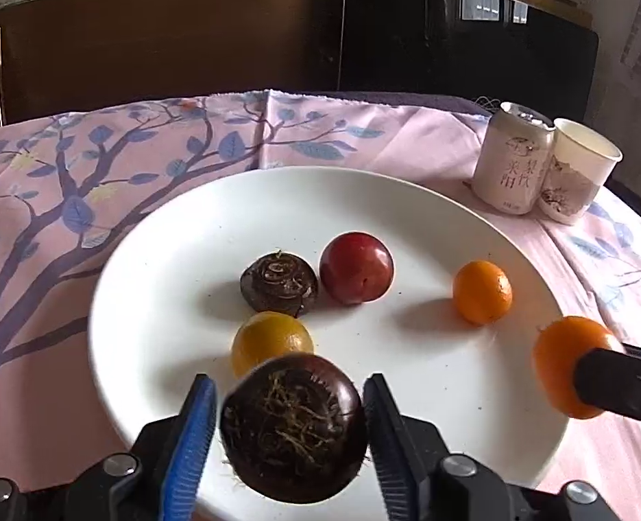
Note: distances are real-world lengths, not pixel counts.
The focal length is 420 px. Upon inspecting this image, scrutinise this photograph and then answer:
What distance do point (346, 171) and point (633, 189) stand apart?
4.833 ft

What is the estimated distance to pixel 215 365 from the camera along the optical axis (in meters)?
0.198

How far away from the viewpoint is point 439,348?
0.225 meters

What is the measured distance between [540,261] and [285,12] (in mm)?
908

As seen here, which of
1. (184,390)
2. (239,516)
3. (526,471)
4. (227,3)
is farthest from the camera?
(227,3)

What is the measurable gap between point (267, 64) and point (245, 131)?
27.66 inches

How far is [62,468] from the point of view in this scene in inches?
5.75

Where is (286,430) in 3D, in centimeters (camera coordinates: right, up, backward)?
(-0.8, -4.1, -9.7)

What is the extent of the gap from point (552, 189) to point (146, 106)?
1.482ft

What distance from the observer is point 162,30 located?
0.860 m

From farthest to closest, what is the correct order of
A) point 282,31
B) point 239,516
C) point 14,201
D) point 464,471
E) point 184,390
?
point 282,31, point 14,201, point 184,390, point 239,516, point 464,471

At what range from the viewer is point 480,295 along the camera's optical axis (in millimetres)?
224

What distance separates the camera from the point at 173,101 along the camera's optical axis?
18.27 inches

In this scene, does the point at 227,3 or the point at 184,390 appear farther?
the point at 227,3

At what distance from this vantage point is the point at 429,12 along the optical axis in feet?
3.073

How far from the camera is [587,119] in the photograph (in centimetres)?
133.0

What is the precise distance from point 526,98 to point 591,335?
130.1cm

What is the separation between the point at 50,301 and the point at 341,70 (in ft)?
3.135

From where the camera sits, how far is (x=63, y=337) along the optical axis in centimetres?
19.9

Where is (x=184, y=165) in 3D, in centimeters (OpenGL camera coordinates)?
(-11.8, 8.4, -35.0)

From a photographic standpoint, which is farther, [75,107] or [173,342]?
[75,107]

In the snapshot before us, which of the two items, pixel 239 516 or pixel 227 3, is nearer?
pixel 239 516

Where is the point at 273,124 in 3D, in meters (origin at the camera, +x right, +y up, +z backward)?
(-0.047, 0.141, -0.422)
